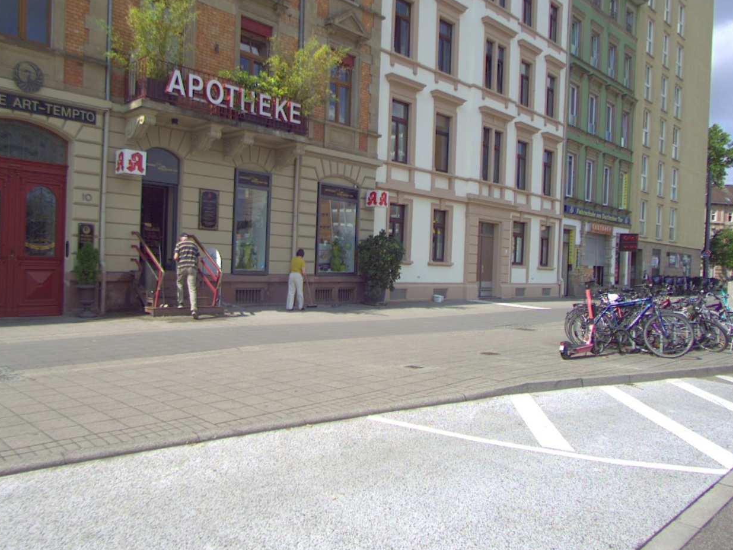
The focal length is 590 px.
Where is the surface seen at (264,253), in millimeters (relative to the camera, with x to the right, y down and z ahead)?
(-2855, -597, 16228)

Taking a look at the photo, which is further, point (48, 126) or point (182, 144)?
point (182, 144)

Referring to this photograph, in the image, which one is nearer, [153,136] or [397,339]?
[397,339]

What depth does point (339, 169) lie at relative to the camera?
18139 mm

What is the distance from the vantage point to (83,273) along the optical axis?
11.9 meters

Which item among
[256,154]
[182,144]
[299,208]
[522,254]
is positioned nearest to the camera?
[182,144]

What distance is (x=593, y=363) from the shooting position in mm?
8658

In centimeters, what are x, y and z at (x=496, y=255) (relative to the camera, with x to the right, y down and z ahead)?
(539, -81, 2593)

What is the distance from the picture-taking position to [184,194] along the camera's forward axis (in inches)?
558

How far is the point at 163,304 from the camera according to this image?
489 inches

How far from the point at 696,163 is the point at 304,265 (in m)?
40.1

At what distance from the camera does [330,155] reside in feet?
58.2

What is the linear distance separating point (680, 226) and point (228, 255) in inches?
1500

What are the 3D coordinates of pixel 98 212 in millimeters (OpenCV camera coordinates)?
(-5927, -1328, 12386)

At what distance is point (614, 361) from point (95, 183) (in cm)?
1048

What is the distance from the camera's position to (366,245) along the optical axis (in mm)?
18420

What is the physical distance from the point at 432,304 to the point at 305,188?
5.85m

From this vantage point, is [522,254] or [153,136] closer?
[153,136]

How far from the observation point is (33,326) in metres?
10.2

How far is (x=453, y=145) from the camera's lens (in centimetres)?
2304

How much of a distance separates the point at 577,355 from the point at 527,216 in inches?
742

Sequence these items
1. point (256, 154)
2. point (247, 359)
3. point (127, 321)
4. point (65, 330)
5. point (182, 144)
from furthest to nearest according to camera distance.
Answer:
point (256, 154)
point (182, 144)
point (127, 321)
point (65, 330)
point (247, 359)

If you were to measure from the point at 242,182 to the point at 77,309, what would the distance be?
5392 millimetres
